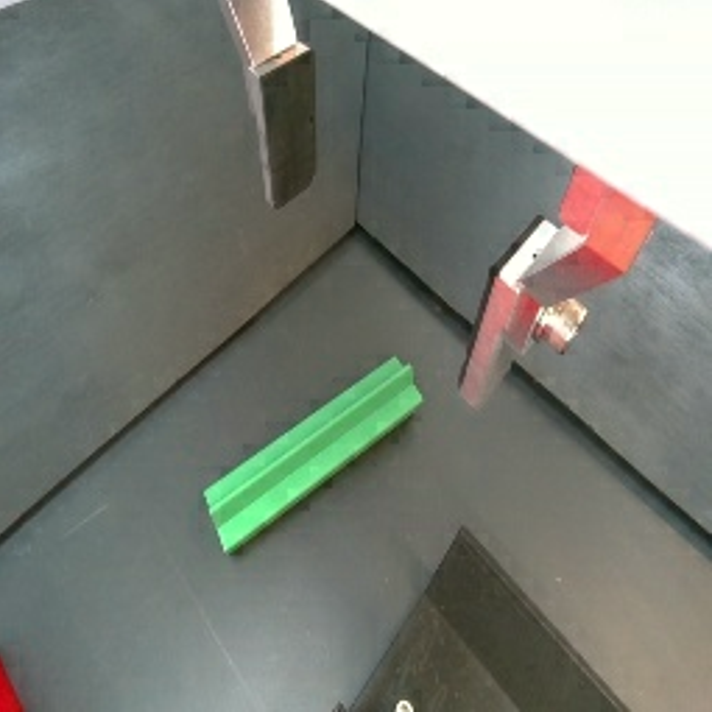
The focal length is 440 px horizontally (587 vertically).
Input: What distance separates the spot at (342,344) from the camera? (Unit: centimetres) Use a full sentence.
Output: From the viewpoint of this photo, the spot at (342,344) is 35.7 centimetres away.
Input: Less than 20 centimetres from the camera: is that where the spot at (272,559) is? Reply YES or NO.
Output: NO
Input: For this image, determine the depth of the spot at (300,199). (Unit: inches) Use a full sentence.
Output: Seen from the camera, the spot at (300,199) lies at a depth of 14.8 inches.
